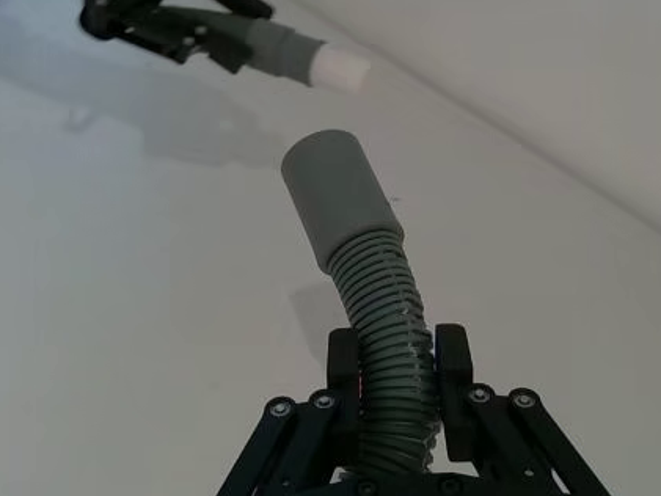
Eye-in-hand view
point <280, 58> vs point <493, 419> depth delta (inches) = 6.4
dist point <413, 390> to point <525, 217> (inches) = 13.3
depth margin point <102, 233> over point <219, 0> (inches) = 3.1
